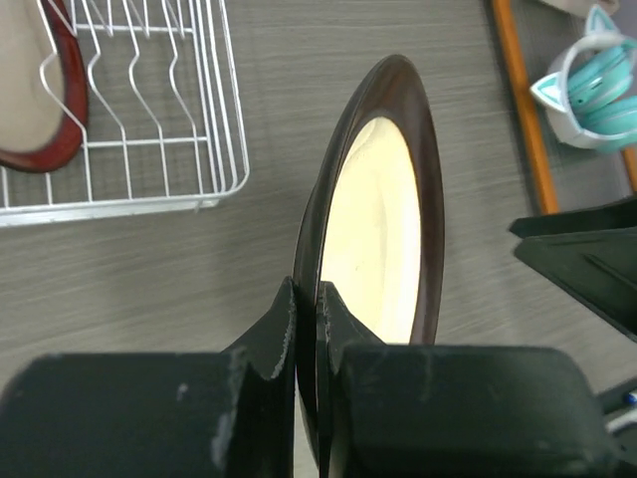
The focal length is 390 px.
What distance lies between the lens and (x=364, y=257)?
0.209m

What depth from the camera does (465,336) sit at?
435 mm

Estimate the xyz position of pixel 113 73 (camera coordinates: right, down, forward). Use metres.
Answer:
(-0.193, -0.157, 0.363)

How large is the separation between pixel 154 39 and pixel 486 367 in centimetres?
44.0

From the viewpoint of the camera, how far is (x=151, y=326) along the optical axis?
339 millimetres

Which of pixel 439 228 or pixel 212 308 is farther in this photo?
pixel 212 308

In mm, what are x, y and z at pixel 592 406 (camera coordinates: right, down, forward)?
(23, 14, 32)

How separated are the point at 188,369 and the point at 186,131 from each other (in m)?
0.380

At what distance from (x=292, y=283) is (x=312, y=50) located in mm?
371

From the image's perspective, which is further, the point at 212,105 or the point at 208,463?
the point at 212,105

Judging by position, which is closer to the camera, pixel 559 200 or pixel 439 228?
pixel 439 228

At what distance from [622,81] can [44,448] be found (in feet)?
1.948

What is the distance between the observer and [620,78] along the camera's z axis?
1.464 ft

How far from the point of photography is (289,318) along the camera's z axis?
4.03 inches

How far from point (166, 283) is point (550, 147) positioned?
492 mm

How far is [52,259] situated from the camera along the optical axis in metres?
0.324

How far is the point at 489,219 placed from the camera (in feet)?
1.542

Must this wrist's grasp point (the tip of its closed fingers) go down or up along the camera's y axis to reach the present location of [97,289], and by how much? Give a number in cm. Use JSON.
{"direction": "down", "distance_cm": 2.3}

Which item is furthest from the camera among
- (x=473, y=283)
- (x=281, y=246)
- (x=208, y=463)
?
(x=473, y=283)

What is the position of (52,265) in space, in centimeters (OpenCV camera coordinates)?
(-22.3, 2.0, 32.3)

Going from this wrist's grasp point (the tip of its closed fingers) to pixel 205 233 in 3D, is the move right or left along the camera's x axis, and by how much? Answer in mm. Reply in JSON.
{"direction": "left", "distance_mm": 103}

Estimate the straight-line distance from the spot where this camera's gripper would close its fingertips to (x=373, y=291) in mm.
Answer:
80

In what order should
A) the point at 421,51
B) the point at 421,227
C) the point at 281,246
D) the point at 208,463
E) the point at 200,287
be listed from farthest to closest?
1. the point at 421,51
2. the point at 281,246
3. the point at 200,287
4. the point at 421,227
5. the point at 208,463

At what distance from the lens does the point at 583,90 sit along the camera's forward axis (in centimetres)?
45.5

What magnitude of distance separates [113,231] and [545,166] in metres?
0.490

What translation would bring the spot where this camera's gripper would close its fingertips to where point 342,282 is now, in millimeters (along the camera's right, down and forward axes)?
(14, 1, 37)

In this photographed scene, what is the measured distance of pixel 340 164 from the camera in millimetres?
134
